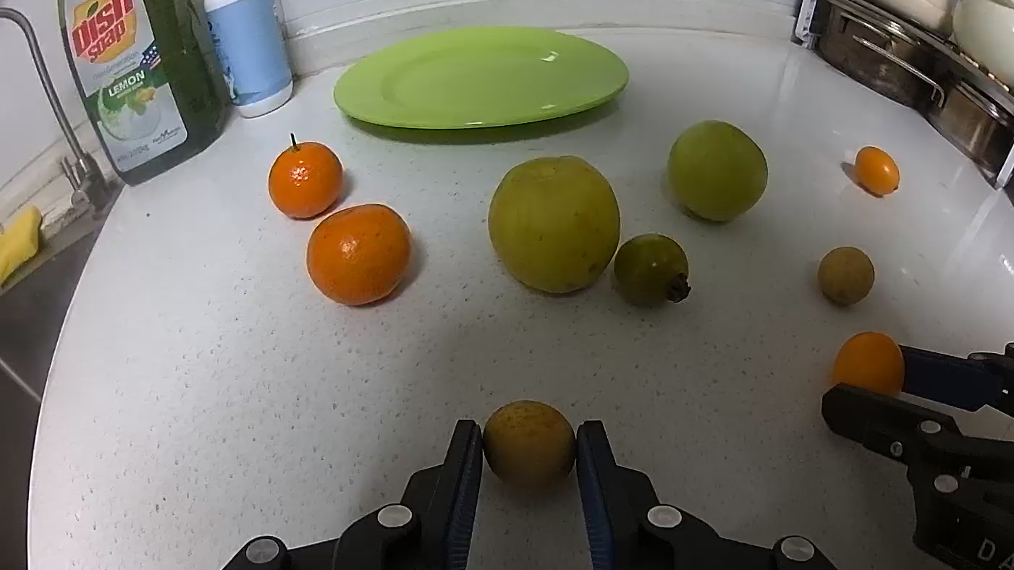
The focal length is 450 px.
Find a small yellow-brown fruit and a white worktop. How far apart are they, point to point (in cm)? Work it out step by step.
Small yellow-brown fruit: pixel (528, 443), depth: about 11.3 cm
White worktop: pixel (206, 408), depth: about 14.0 cm
Offset in the image plane: about 12.8 cm
Depth offset = 14.0 - 11.3 = 2.7 cm
Distance = sqrt(offset in the image plane^2 + depth offset^2) = sqrt(12.8^2 + 2.7^2) = 13.1 cm
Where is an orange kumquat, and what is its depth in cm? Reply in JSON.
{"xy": [868, 364], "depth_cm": 12.6}
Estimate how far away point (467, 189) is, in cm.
22.2
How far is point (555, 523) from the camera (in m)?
0.12
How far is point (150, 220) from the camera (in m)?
0.22
